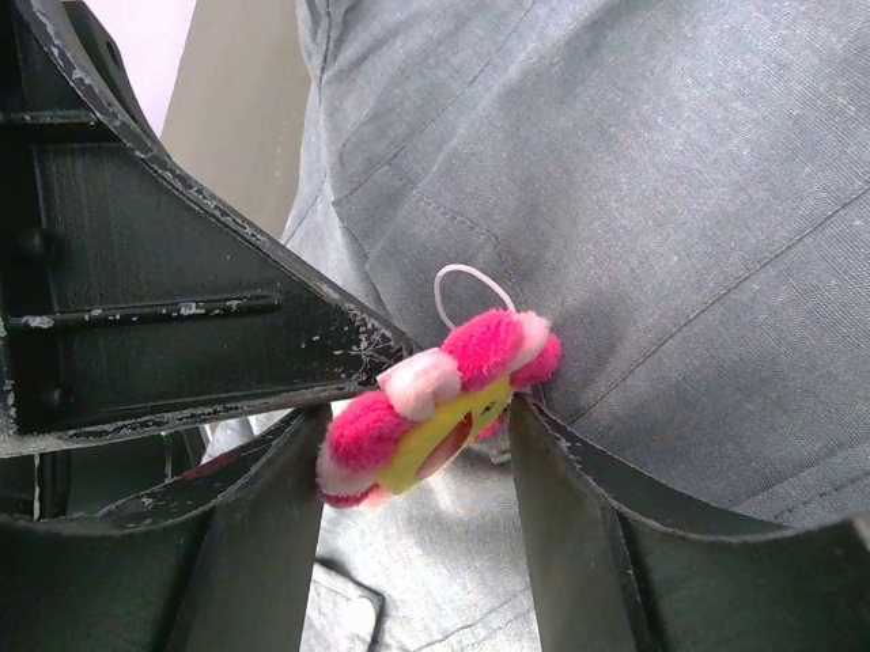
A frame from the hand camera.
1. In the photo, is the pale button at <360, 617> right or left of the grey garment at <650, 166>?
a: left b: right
a
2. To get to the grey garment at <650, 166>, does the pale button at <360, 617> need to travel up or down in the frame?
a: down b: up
b
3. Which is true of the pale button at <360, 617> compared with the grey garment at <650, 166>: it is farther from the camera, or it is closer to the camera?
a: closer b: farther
b
